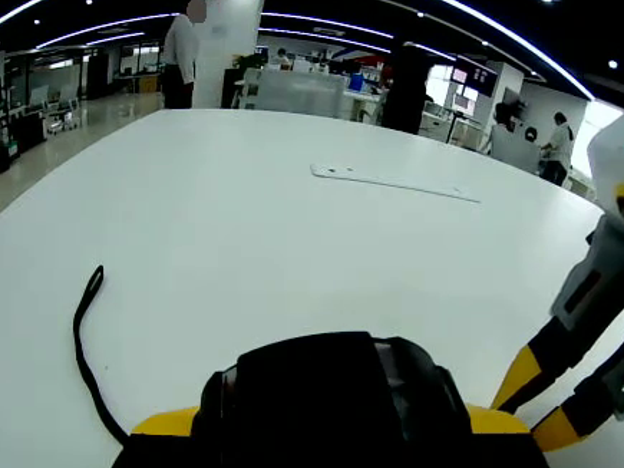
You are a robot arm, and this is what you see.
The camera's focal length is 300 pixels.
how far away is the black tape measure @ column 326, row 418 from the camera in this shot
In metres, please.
0.061 metres
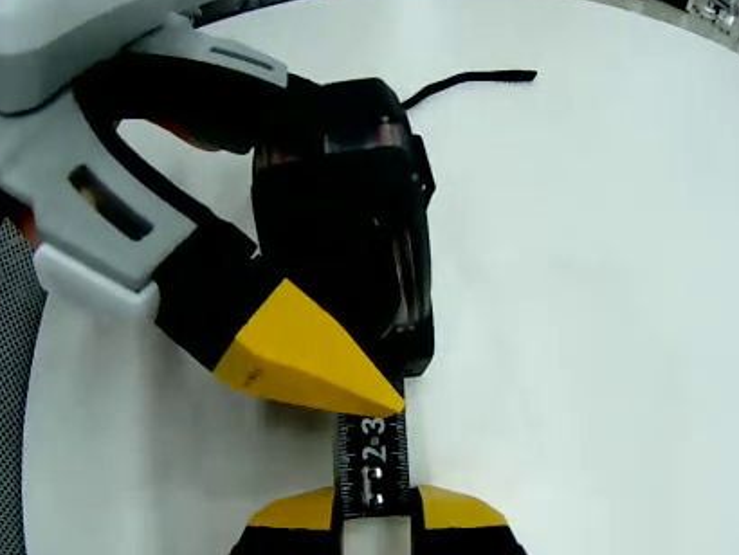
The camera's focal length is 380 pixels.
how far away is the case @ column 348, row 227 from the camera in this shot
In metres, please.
0.088 metres
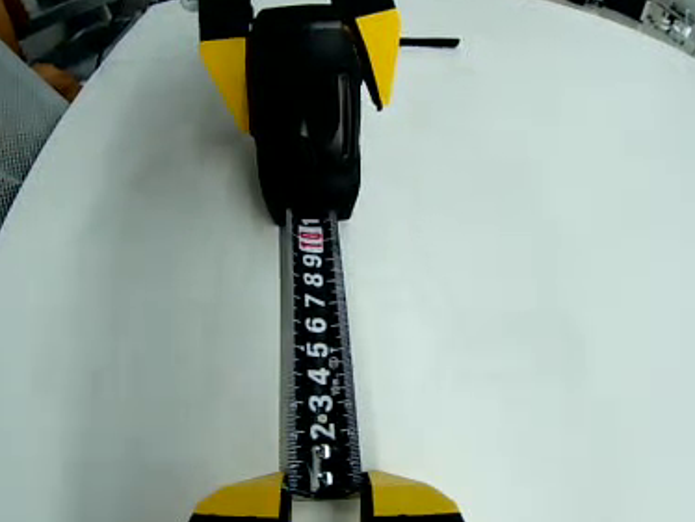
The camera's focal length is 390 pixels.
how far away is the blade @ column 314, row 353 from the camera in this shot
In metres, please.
0.135 metres
